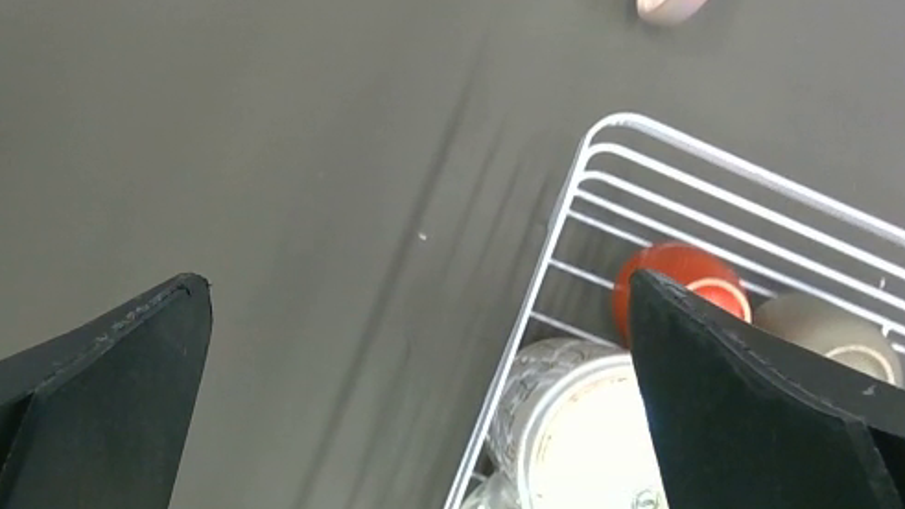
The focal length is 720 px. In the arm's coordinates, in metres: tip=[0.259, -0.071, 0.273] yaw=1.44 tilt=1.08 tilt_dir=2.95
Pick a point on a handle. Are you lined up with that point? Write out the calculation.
Handle: pixel (662, 2)
Spot straight below the gripper: (369, 327)
Offset right in the picture: about 0.161 m
Offset up in the picture: about 0.180 m
Picture right, in the arm's axes = (cos(yaw), sin(yaw)) = (cos(1.44), sin(1.44)) = (0.130, 0.991)
Picture up, in the arm's axes = (-sin(yaw), cos(yaw)) = (-0.991, 0.130)
Move = offset right * picture right + offset up * picture up = 0.161 * (0.130, 0.991) + 0.180 * (-0.991, 0.130) = (-0.157, 0.183) m
Goal = tip + move = (0.259, -0.071) + (-0.157, 0.183) = (0.102, 0.112) m
Length of the move = sqrt((-0.157)^2 + 0.183^2) = 0.241 m
Lined up (within 0.02 m)? 0.241 >= 0.02, so no
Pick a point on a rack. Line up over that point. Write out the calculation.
Rack: pixel (817, 255)
Spot straight below the gripper: (369, 327)
Offset right in the picture: about 0.266 m
Offset up in the picture: about 0.042 m
Picture right, in the arm's axes = (cos(yaw), sin(yaw)) = (cos(1.44), sin(1.44)) = (0.130, 0.991)
Picture up, in the arm's axes = (-sin(yaw), cos(yaw)) = (-0.991, 0.130)
Move = offset right * picture right + offset up * picture up = 0.266 * (0.130, 0.991) + 0.042 * (-0.991, 0.130) = (-0.007, 0.269) m
Goal = tip + move = (0.259, -0.071) + (-0.007, 0.269) = (0.252, 0.198) m
Length of the move = sqrt((-0.007)^2 + 0.269^2) = 0.269 m
Already lined up (within 0.02 m)? 0.269 >= 0.02, so no
